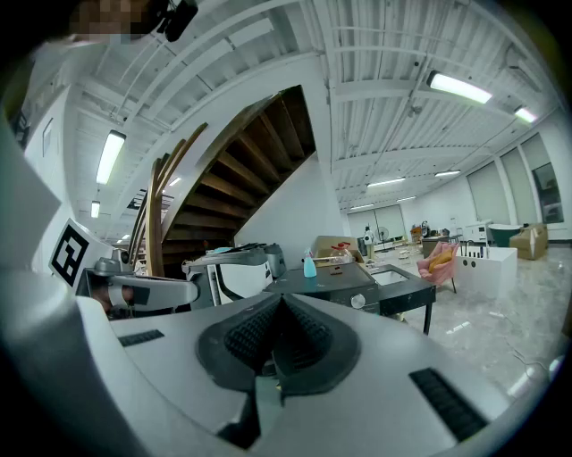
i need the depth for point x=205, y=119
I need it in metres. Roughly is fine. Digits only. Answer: 1.00
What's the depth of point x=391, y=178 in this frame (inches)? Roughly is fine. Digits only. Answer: 140
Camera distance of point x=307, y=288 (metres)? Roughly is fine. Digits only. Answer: 0.64
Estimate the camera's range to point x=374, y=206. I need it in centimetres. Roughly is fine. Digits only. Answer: 514
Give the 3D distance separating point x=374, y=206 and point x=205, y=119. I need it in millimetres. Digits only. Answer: 6208
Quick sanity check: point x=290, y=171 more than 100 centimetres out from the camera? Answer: yes
